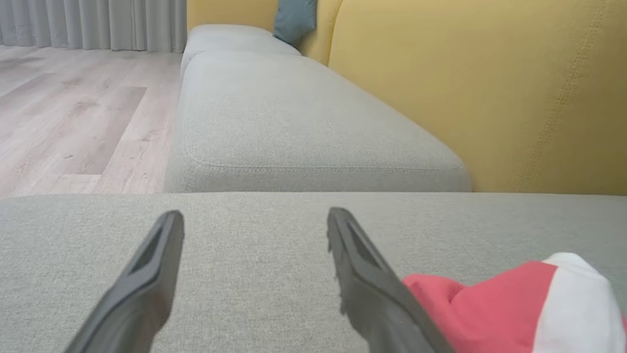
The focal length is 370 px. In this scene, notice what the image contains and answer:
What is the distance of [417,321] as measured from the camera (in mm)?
71

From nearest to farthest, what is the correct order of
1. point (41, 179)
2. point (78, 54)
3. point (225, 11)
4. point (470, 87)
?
point (470, 87), point (41, 179), point (225, 11), point (78, 54)

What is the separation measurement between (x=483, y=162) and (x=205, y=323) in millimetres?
672

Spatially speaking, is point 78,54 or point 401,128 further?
point 78,54

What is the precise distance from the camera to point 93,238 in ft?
1.034

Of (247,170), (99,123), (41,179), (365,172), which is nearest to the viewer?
(247,170)

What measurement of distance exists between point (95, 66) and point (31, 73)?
0.442m

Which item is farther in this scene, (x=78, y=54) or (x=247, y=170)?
(x=78, y=54)

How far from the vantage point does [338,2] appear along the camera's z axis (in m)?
1.602

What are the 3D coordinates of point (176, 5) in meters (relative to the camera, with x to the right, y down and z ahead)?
(-1.250, -1.577, 3.267)

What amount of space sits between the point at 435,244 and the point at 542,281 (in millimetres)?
190

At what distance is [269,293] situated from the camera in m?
0.282

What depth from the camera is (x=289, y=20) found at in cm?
185.3

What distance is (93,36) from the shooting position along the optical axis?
3.140m

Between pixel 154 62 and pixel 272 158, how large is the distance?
105.68 inches

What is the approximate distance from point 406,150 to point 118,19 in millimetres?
3415

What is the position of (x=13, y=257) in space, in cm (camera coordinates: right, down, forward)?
(-25.8, 7.0, 27.7)

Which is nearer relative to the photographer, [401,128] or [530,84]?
[530,84]

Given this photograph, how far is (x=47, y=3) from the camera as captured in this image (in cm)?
291.8

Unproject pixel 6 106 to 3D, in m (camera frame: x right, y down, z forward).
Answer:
(-1.500, -0.350, 1.585)

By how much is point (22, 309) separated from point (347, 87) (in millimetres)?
992

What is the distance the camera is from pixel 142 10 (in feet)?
10.495

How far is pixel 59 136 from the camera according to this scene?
1362 millimetres
